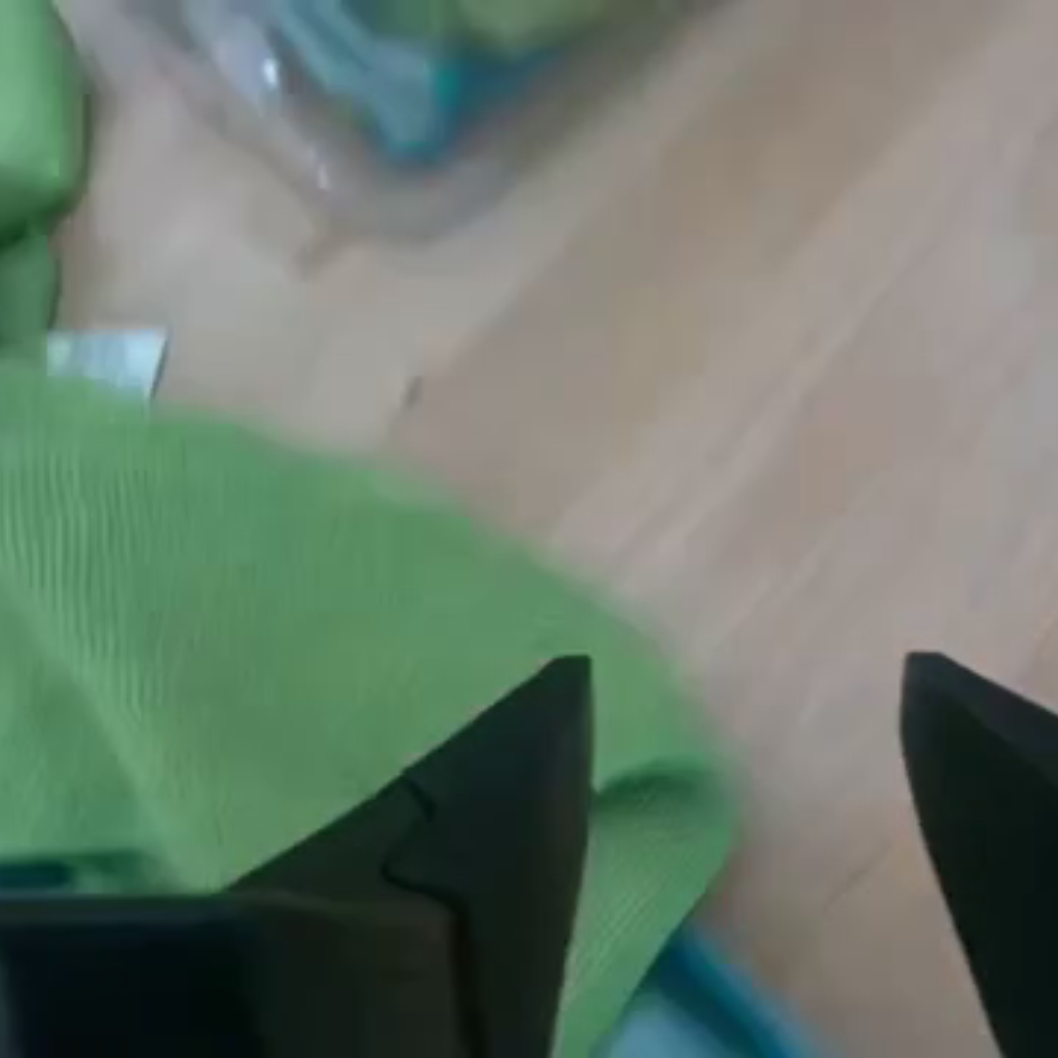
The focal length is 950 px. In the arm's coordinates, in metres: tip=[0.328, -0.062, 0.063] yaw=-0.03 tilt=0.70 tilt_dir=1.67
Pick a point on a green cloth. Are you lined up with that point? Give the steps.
Green cloth: pixel (107, 633)
Spot straight below the gripper: (763, 773)
Offset right in the image ≈ -0.104 m
Offset up in the image ≈ 0.018 m
Image right, in the arm's axes = (cos(yaw), sin(yaw)) = (cos(-0.03), sin(-0.03)) = (1.000, -0.030)
Image up, in the arm's axes = (-sin(yaw), cos(yaw)) = (0.030, 1.000)
Move = offset right · image right + offset up · image up = -0.104 · (1.000, -0.030) + 0.018 · (0.030, 1.000) = (-0.103, 0.021) m
Target = tip + move = (0.328, -0.062) + (-0.103, 0.021) = (0.225, -0.041) m
Length of the move = √((-0.103)² + 0.021²) = 0.105 m
Lined up (within 0.02 m)? 0.105 ≥ 0.02, so no
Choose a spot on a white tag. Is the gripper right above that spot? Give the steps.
White tag: pixel (113, 357)
Spot straight below the gripper: (763, 773)
Offset right in the image ≈ -0.160 m
Offset up in the image ≈ 0.104 m
Image right, in the arm's axes = (cos(yaw), sin(yaw)) = (cos(-0.03), sin(-0.03)) = (1.000, -0.030)
Image up, in the arm's axes = (-sin(yaw), cos(yaw)) = (0.030, 1.000)
Move = offset right · image right + offset up · image up = -0.160 · (1.000, -0.030) + 0.104 · (0.030, 1.000) = (-0.157, 0.109) m
Target = tip + move = (0.328, -0.062) + (-0.157, 0.109) = (0.171, 0.047) m
Length of the move = √((-0.157)² + 0.109²) = 0.191 m
Lined up (within 0.02 m)? 0.191 ≥ 0.02, so no
